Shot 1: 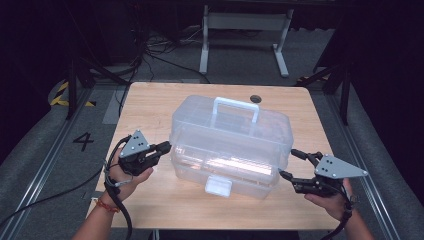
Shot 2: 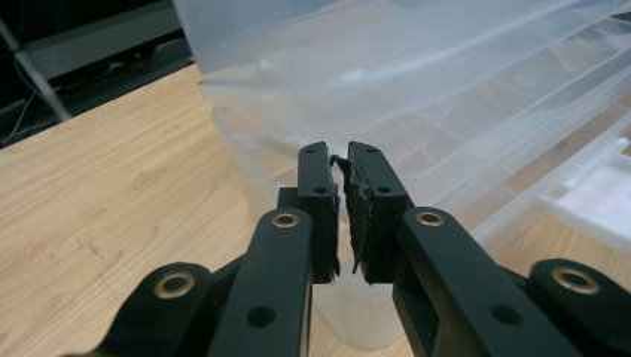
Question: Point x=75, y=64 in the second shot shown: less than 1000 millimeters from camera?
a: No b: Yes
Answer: a: No

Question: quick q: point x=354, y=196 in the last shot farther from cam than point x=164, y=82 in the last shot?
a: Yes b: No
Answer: b: No

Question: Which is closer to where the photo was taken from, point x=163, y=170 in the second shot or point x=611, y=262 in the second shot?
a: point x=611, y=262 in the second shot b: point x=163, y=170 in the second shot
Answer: a: point x=611, y=262 in the second shot

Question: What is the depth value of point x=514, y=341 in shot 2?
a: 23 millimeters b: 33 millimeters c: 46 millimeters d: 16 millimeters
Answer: c: 46 millimeters

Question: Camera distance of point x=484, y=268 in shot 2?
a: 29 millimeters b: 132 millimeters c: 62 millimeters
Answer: c: 62 millimeters

